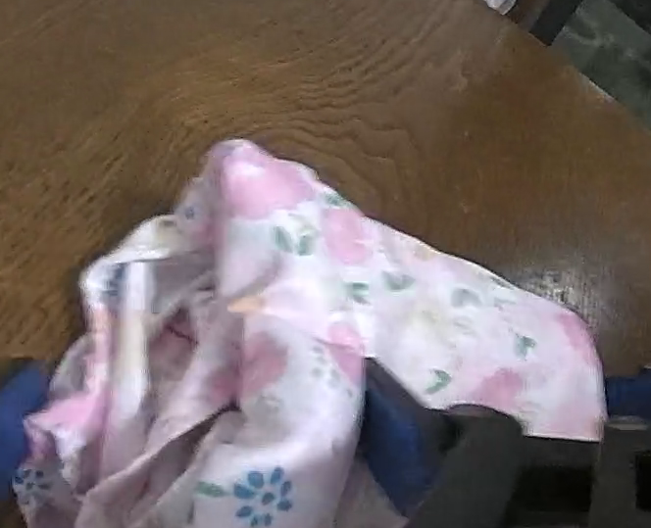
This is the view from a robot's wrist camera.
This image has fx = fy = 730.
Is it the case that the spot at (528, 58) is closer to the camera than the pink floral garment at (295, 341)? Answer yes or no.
No
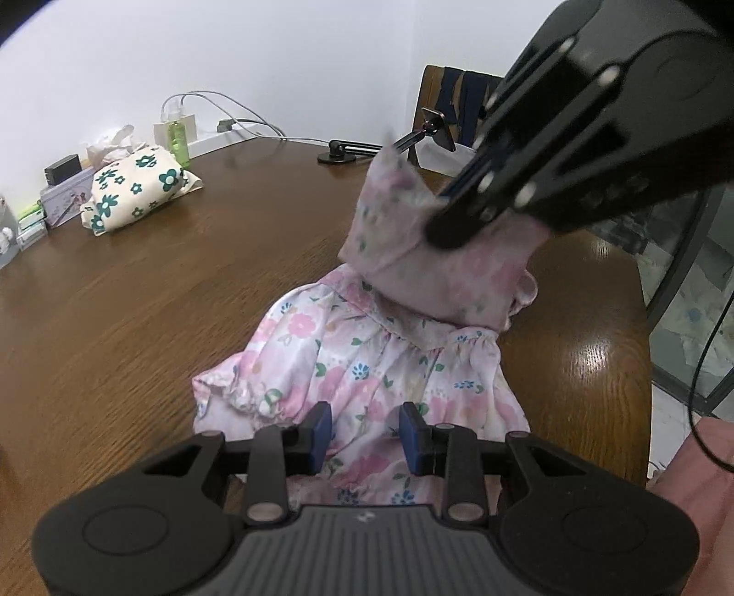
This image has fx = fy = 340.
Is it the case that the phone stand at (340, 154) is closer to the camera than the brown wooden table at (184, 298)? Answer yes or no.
No
